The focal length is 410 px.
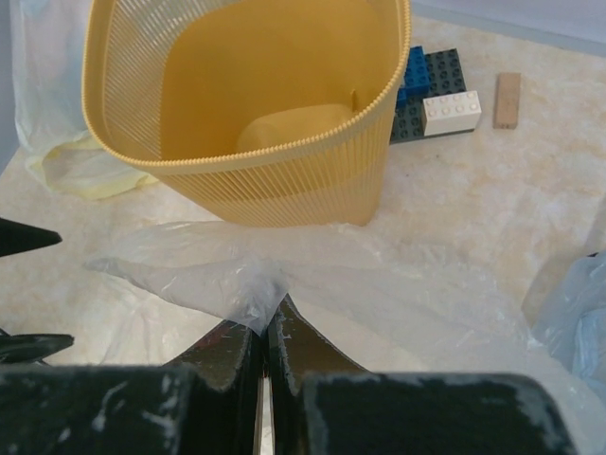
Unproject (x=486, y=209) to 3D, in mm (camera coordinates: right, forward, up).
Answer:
(227, 522, 22)

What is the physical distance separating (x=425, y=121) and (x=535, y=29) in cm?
22.2

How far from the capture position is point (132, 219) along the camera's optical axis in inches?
24.00

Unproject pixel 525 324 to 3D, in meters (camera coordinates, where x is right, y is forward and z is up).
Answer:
(0.249, 0.474, -0.109)

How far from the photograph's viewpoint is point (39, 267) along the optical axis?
616 mm

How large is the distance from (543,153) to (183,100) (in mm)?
444

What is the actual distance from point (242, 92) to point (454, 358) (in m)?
0.417

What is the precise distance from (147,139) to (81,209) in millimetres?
345

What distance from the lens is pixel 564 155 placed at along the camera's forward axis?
1.720 ft

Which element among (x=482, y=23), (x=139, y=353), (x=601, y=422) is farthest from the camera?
(x=482, y=23)

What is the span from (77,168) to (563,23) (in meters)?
0.734

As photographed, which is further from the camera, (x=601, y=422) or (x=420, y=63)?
(x=420, y=63)

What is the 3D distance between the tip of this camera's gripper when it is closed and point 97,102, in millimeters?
248

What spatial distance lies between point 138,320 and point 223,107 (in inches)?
12.44

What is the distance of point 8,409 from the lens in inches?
1.18

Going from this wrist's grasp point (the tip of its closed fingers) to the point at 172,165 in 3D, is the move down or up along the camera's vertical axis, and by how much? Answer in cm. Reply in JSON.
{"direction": "up", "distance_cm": 6.3}

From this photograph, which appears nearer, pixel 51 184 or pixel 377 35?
pixel 377 35

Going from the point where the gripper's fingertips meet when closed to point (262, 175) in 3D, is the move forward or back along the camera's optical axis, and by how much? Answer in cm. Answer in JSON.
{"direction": "forward", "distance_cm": 15.0}

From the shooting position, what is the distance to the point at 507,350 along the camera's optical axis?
1.513ft

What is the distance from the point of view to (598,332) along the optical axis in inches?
16.41

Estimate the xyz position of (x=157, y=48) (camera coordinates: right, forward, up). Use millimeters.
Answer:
(-144, 395, 176)

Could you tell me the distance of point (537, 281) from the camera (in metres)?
0.488

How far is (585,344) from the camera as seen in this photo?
0.420m

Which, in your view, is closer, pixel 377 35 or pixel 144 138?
pixel 144 138

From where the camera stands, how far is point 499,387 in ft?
0.112

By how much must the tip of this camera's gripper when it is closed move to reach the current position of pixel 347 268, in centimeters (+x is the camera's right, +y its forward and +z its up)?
(7.0, 38.2, -3.1)

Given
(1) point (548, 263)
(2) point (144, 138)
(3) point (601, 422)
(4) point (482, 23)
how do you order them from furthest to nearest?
(4) point (482, 23) → (1) point (548, 263) → (3) point (601, 422) → (2) point (144, 138)
